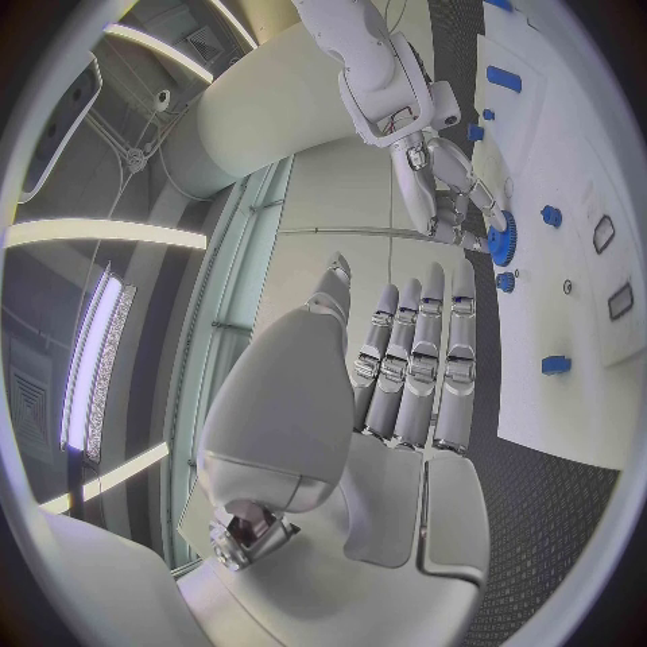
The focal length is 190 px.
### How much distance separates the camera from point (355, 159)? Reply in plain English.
Point (355, 159) lies at roughly 1.193 m from the camera.

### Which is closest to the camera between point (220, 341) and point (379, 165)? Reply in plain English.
In this photo, of point (220, 341) and point (379, 165), the one closer to the camera is point (379, 165).

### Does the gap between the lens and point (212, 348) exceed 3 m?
No.

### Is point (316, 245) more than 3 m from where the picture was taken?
No.

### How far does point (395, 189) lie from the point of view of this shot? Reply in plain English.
Point (395, 189) has a depth from the camera of 1.052 m.

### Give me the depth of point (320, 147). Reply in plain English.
The camera's distance to point (320, 147) comes out to 1.322 m.

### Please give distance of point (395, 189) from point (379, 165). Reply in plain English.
Point (395, 189) and point (379, 165) sit about 0.244 m from each other.

